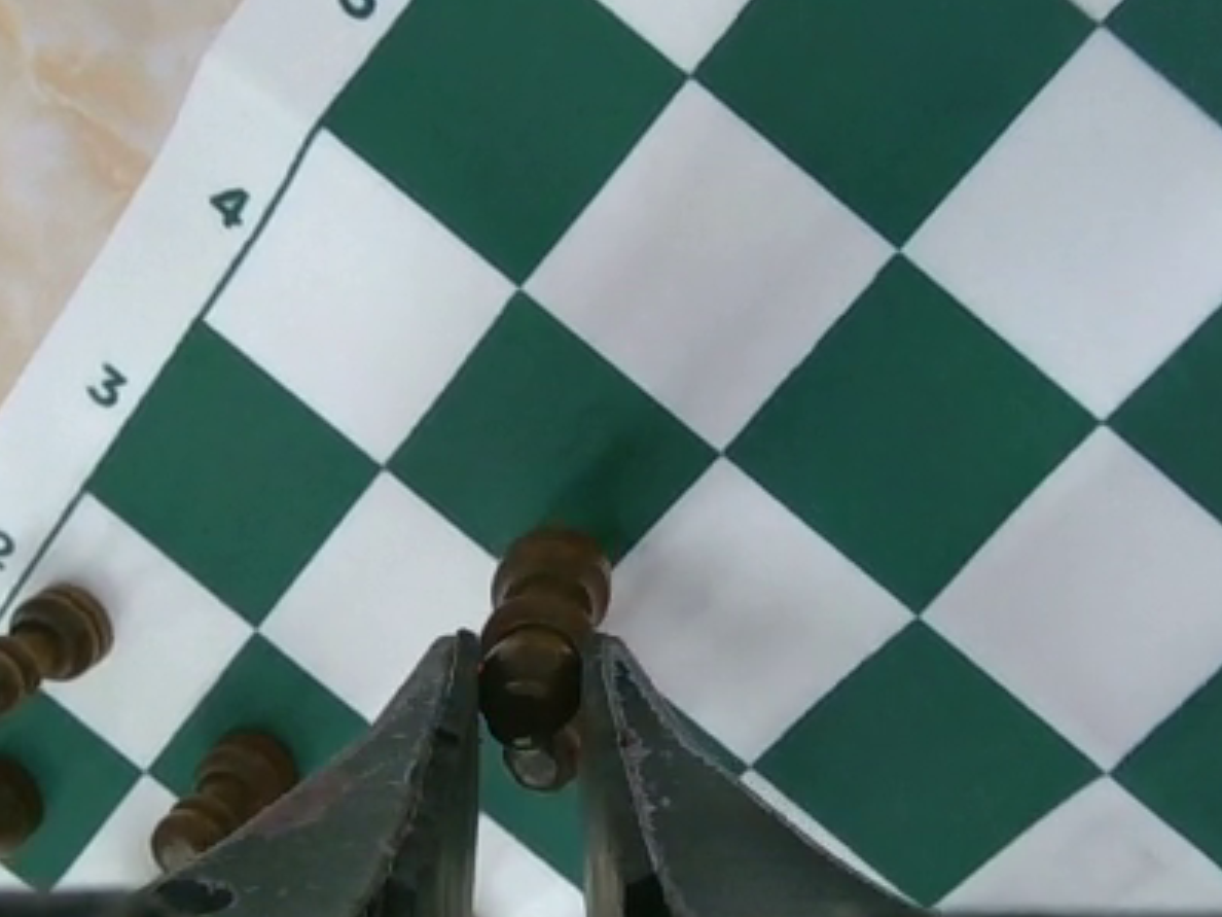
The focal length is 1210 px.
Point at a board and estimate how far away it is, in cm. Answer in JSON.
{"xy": [732, 177], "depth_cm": 16.6}
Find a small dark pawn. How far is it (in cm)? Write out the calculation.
Position in the image: (245, 767)
Edge pixels: (152, 842), (280, 745)
Size in the image = √((280 − 152)² + (842 − 745)²) = 161 px
Physical size ≈ 2.6 cm
Distance = focal length × physical size ÷ size in the image = 1210 × 2.6 ÷ 161 = 19.5 cm
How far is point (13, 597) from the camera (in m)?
0.207
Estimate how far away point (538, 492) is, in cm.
18.4
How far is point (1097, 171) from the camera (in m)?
0.158
